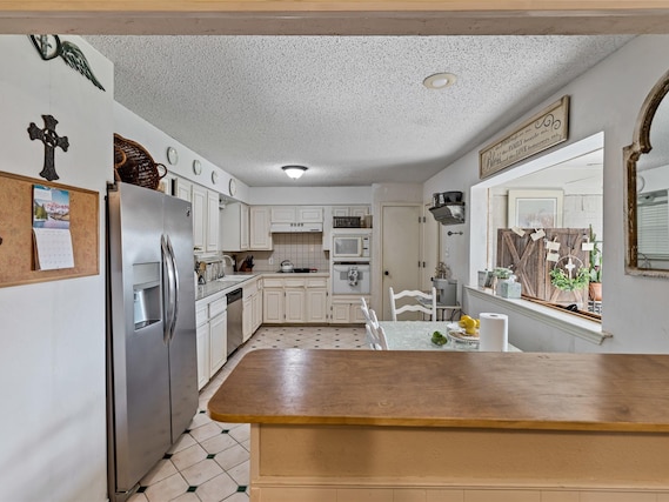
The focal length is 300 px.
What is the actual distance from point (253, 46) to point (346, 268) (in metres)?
3.70

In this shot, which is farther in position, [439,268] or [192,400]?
[439,268]

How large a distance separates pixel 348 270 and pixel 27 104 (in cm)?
411

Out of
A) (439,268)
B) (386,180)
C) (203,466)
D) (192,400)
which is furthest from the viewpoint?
(386,180)

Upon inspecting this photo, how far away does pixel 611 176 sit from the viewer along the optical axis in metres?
1.50

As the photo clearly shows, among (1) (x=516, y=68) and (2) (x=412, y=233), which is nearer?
(1) (x=516, y=68)

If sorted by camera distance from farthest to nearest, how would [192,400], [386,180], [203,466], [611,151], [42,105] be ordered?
[386,180] → [192,400] → [203,466] → [611,151] → [42,105]

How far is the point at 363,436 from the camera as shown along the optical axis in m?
0.76

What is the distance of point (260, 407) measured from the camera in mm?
736

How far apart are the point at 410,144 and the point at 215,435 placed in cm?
302

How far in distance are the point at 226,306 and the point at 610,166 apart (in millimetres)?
3297

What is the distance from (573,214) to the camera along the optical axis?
3414 mm

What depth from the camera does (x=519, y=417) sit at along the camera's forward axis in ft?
2.28

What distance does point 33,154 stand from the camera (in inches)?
47.4

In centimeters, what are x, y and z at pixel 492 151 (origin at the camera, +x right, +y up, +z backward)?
(136, 87, -265)

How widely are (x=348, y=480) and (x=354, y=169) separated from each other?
369cm

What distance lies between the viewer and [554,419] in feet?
2.26

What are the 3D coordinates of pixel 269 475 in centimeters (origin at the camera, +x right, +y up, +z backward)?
(-16, -56, -76)

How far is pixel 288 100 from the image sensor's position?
2086 millimetres

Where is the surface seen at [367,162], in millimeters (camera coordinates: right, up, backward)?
(397, 1072, -3697)

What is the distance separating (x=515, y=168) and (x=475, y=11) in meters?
2.02

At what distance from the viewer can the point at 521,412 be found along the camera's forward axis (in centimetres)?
72

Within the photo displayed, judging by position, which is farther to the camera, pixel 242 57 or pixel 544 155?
pixel 544 155
